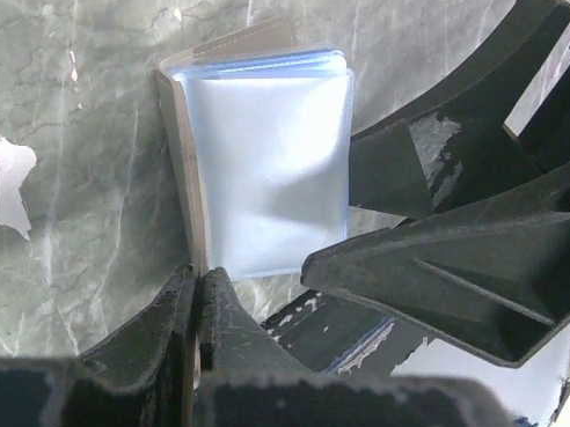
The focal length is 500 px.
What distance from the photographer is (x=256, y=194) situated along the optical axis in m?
0.192

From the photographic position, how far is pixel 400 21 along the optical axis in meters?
0.298

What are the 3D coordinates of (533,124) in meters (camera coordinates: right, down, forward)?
(0.099, -0.036, 0.213)

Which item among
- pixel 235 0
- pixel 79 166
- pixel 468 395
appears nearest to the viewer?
pixel 468 395

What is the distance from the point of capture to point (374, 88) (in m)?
0.296

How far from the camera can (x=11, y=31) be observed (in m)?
0.150

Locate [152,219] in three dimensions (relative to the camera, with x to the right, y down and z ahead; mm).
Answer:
(-56, 2, 207)

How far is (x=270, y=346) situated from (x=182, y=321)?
0.021 m

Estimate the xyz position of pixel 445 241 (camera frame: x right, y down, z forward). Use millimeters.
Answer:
(51, 9, 167)

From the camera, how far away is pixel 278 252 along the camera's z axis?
20.2cm

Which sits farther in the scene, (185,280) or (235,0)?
(235,0)

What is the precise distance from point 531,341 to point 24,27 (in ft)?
0.650

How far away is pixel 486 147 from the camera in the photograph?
218 millimetres

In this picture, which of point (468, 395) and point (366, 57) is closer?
point (468, 395)

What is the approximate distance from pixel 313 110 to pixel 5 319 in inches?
5.31

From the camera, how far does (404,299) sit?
18.1 cm

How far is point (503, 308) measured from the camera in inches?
7.29

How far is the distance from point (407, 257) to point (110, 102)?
0.119 metres

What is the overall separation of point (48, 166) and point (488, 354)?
167mm

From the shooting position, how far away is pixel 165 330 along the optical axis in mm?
90

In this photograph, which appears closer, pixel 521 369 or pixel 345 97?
pixel 345 97

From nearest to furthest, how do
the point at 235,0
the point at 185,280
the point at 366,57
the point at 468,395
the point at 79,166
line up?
1. the point at 468,395
2. the point at 185,280
3. the point at 79,166
4. the point at 235,0
5. the point at 366,57

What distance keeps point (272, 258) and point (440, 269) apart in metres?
0.064
